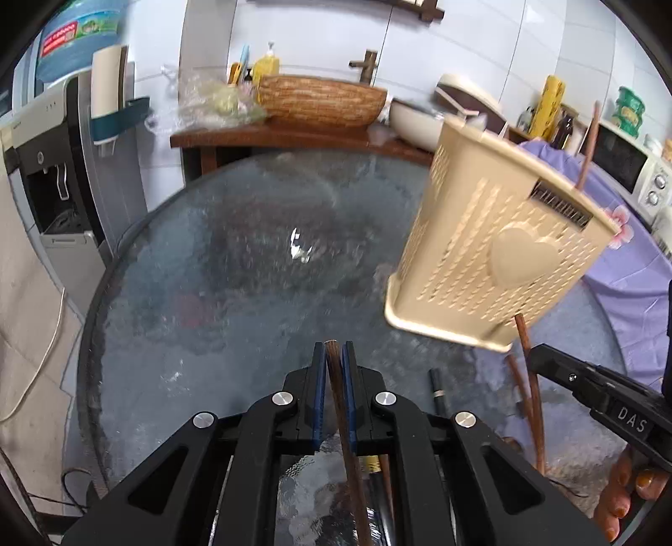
<question>Which one is more distant from the lens: point x=235, y=351 or point x=362, y=113?</question>
<answer>point x=362, y=113</answer>
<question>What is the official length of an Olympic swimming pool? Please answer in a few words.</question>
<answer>Fifty metres.</answer>
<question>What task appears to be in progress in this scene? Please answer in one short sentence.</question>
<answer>Thin stick-like utensils appear to be being picked up, possibly for placement in the cream holder.</answer>
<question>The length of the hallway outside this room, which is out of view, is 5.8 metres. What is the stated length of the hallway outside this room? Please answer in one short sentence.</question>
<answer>The hallway is stated to be 5.8 metres long.</answer>
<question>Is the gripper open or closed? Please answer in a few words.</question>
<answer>Nearly closed, around a brown stick.</answer>
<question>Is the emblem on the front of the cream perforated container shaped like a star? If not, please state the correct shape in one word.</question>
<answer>Heart</answer>
